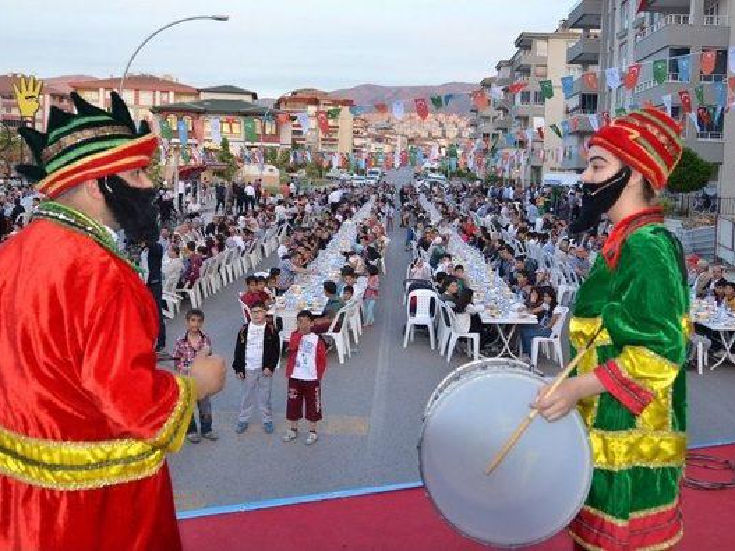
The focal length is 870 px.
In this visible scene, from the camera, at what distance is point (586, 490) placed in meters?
3.05

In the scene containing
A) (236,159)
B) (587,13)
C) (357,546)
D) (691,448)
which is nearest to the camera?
(357,546)

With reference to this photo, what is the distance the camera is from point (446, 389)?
3.16 meters

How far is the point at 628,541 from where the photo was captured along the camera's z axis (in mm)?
3083

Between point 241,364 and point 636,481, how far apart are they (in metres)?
5.71

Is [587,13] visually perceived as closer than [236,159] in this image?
Yes

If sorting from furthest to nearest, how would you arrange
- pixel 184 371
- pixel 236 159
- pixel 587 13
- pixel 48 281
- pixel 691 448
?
pixel 236 159, pixel 587 13, pixel 184 371, pixel 691 448, pixel 48 281

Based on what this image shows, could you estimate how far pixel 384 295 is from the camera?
17998mm

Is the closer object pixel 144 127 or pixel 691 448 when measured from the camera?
pixel 144 127

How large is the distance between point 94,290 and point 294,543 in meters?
2.76

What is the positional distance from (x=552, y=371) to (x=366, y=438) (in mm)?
4189

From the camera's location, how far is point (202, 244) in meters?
18.7

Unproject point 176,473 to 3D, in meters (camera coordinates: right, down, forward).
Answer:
(-1.52, 1.58, 6.93)

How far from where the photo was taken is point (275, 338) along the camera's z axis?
8186 millimetres

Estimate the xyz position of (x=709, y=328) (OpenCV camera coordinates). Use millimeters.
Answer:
(4548, 705, 11522)

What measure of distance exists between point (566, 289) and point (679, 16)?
28.2 metres

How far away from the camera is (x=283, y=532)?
198 inches

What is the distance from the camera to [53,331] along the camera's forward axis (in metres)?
2.58

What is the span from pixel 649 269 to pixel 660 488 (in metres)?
0.81

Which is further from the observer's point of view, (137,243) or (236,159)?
(236,159)

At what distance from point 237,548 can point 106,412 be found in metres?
2.53

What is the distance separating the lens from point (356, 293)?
12.8 m

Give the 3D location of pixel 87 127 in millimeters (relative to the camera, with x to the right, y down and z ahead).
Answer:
(-914, -482, 2839)
